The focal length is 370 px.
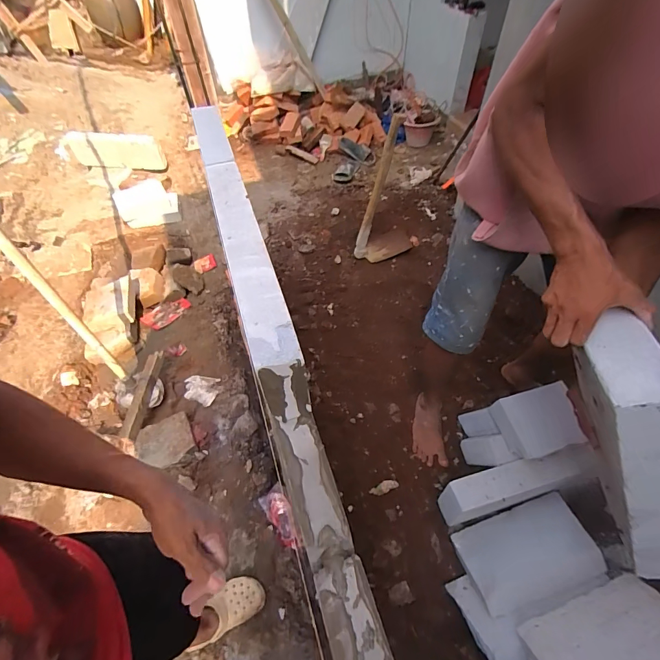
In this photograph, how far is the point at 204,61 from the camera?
220.5 cm

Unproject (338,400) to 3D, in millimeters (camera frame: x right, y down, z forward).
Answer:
(30, 254, 1311)

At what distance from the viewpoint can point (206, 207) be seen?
2.064m

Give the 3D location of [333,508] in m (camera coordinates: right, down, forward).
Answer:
(0.006, 0.289, 0.589)

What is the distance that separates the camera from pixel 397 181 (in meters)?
2.039

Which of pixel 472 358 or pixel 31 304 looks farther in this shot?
pixel 31 304

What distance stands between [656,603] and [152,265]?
218.0 centimetres

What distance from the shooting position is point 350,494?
45.01 inches

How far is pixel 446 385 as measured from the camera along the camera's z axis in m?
1.274

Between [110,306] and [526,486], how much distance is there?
163.9 centimetres

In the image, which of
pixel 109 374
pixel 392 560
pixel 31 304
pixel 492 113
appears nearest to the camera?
pixel 492 113

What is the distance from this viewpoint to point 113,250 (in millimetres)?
1946

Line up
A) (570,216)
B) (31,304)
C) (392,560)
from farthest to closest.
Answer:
(31,304) > (392,560) > (570,216)

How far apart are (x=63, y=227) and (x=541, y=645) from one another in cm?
261.4

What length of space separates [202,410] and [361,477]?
0.673 meters

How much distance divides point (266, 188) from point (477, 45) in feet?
4.405

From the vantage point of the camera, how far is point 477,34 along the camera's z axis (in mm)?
1895

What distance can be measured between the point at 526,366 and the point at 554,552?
0.580m

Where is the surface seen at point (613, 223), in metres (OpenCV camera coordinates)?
(0.477, -0.178, 0.618)

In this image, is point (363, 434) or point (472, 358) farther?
point (472, 358)

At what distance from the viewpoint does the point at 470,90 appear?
207.1 centimetres

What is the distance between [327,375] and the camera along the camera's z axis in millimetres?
1380

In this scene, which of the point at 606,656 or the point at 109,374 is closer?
the point at 606,656
